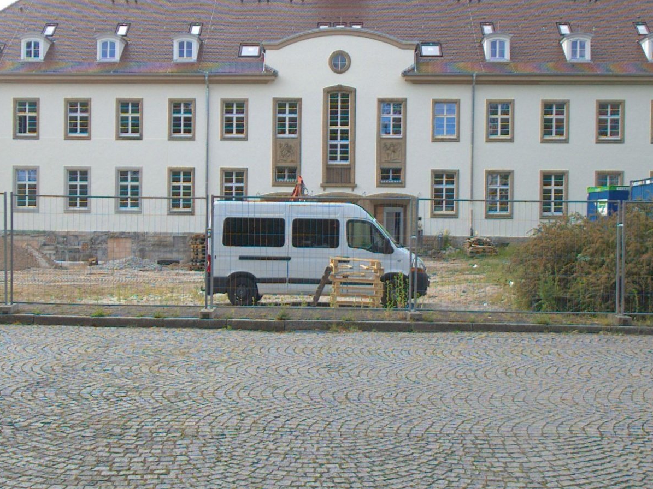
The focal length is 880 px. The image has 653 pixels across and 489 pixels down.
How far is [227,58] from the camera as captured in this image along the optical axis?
1977 inches

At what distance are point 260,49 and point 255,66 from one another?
1846 millimetres

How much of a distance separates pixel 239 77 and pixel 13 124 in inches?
519

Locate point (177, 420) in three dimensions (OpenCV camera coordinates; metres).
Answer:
(-1.20, 1.35, 7.09)

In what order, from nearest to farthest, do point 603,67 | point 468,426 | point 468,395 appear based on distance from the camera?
point 468,426 < point 468,395 < point 603,67

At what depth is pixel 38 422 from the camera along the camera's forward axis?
6.92 meters

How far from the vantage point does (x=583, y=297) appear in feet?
52.8

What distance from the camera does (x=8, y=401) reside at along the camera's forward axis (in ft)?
25.0

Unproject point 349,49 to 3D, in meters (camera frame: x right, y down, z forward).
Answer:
(1.28, -10.32, 48.98)

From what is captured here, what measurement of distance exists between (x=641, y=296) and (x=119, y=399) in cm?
1095

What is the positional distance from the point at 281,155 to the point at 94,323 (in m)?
34.8

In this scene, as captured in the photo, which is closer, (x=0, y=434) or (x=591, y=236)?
(x=0, y=434)

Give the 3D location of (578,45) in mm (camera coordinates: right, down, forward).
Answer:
(14082, -10626, 49772)

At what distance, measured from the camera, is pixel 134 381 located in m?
8.72

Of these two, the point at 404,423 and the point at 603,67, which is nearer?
the point at 404,423

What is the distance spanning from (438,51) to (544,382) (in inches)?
1709

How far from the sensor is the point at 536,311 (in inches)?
596

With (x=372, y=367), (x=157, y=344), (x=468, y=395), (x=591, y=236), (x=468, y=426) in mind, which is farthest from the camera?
(x=591, y=236)

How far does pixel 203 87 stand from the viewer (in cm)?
4918

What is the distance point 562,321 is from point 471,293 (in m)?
8.18

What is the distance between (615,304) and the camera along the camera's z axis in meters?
15.7

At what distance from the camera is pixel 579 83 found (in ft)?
160

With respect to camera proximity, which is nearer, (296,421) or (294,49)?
(296,421)
